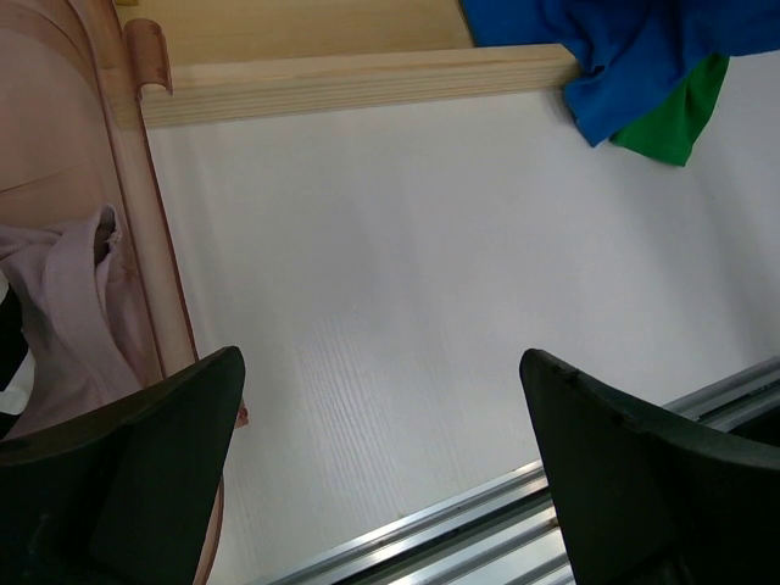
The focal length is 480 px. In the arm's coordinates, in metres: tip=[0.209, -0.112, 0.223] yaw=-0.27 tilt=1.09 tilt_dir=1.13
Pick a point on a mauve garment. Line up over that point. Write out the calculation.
Mauve garment: at (66, 271)
Going straight down, the gripper lands at: (295, 377)
Offset right in the image ≈ -0.134 m
Offset up in the image ≈ 0.051 m
Image right, in the arm's axes = (cos(yaw), sin(yaw)) = (cos(-0.27), sin(-0.27)) = (0.964, -0.267)
Image up, in the arm's axes = (-sin(yaw), cos(yaw)) = (0.267, 0.964)
Move = offset right · image right + offset up · image up = -0.134 · (0.964, -0.267) + 0.051 · (0.267, 0.964) = (-0.116, 0.085) m
Goal = tip + move = (0.209, -0.112) + (-0.116, 0.085) = (0.093, -0.027) m
Distance to move = √((-0.116)² + 0.085²) = 0.144 m
Lined up before moving (within 0.02 m)? 0.144 ≥ 0.02, so no
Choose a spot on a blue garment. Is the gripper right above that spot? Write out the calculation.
Blue garment: at (635, 48)
Going straight down, the gripper lands at: (295, 377)
Offset right in the image ≈ 0.277 m
Offset up in the image ≈ 0.297 m
Image right, in the arm's axes = (cos(yaw), sin(yaw)) = (cos(-0.27), sin(-0.27)) = (0.964, -0.267)
Image up, in the arm's axes = (-sin(yaw), cos(yaw)) = (0.267, 0.964)
Move = offset right · image right + offset up · image up = 0.277 · (0.964, -0.267) + 0.297 · (0.267, 0.964) = (0.346, 0.212) m
Goal = tip + move = (0.209, -0.112) + (0.346, 0.212) = (0.555, 0.100) m
Distance to move = √(0.346² + 0.212²) = 0.406 m
Lined up (within 0.02 m)? 0.406 ≥ 0.02, so no
